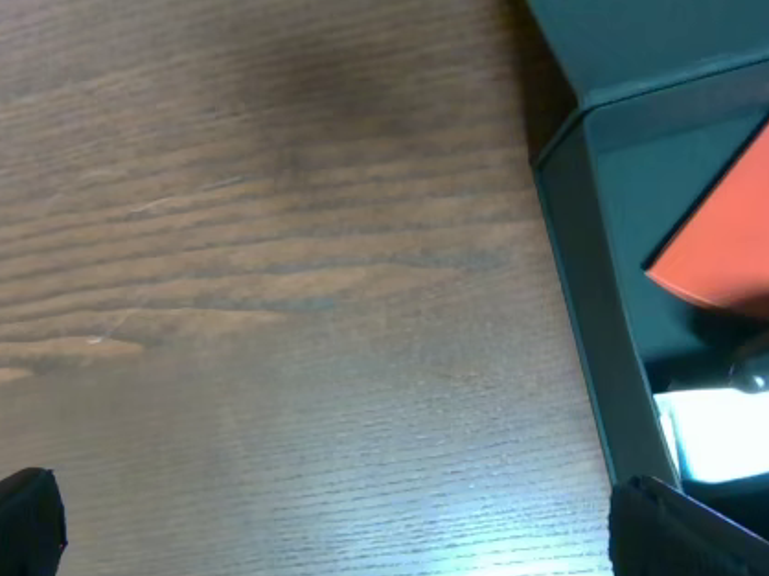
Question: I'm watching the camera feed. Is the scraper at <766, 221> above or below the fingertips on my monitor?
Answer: above

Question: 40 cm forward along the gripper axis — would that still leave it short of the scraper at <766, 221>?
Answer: no

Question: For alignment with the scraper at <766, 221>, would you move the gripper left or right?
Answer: right

